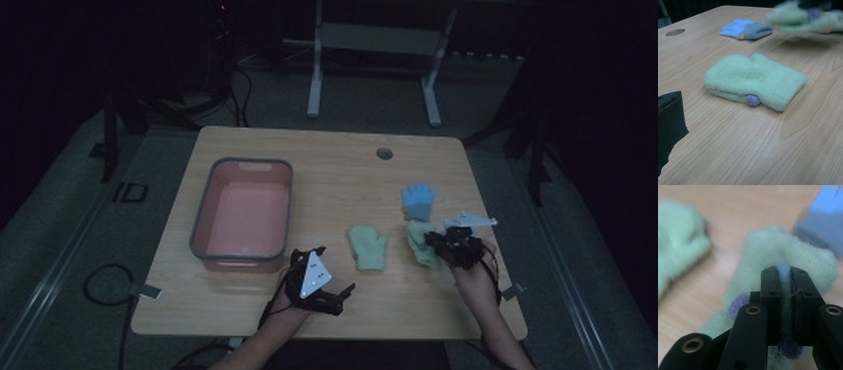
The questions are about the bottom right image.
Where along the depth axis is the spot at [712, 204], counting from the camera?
22.6 centimeters
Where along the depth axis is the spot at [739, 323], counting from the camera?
6.4 centimeters
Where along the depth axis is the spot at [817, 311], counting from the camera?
7.1 centimeters
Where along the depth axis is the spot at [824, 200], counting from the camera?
20.7 centimeters
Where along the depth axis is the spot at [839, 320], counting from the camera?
6.2 centimeters
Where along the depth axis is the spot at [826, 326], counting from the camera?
6.0 centimeters
